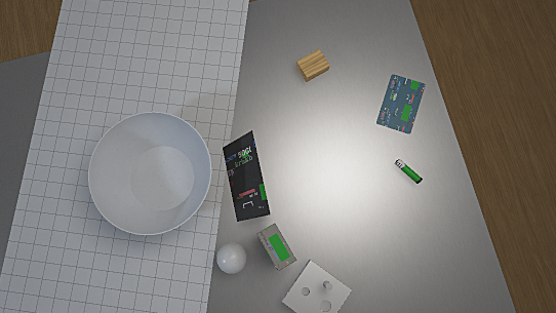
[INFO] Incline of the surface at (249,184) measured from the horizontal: 50 deg
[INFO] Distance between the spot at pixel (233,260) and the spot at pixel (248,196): 91 millimetres
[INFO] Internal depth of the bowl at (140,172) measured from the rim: 59 millimetres
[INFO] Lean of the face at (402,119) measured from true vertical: 90 deg
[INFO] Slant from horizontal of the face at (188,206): 56 deg
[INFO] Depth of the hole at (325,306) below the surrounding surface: 6 millimetres
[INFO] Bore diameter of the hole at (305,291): 12 millimetres
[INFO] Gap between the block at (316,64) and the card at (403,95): 96 millimetres
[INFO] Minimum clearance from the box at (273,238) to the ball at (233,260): 28 millimetres
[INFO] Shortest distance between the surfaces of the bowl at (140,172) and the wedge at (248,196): 41 millimetres
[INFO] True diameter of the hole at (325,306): 16 millimetres
